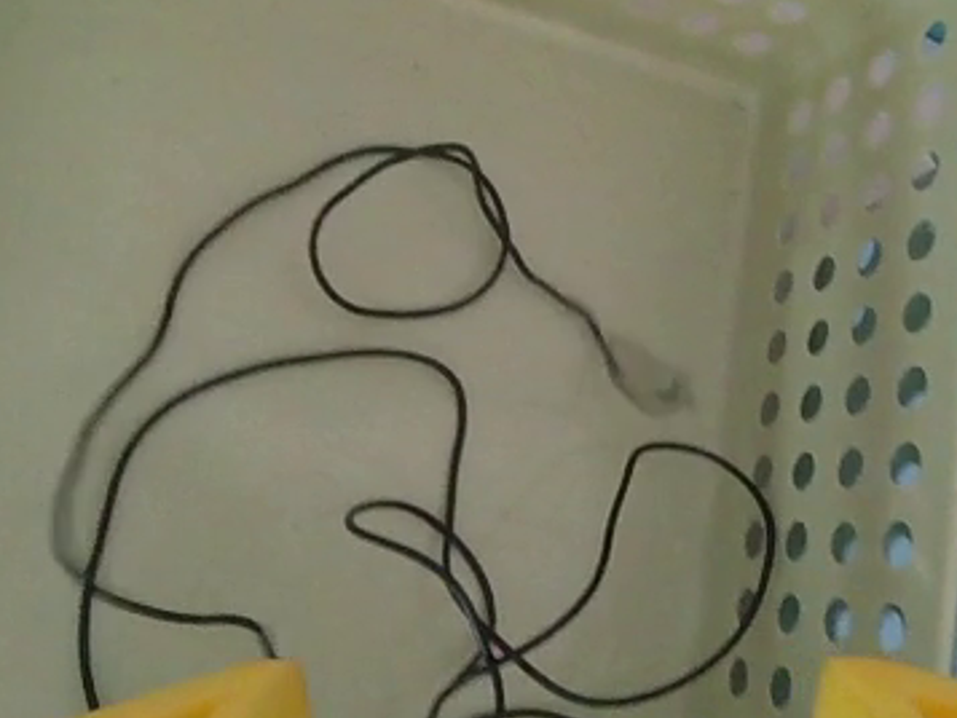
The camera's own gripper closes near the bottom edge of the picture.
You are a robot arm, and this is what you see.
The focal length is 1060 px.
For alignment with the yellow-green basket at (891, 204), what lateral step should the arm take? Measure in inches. 2.7 to the right
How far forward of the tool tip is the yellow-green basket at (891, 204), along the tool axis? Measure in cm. 13.8
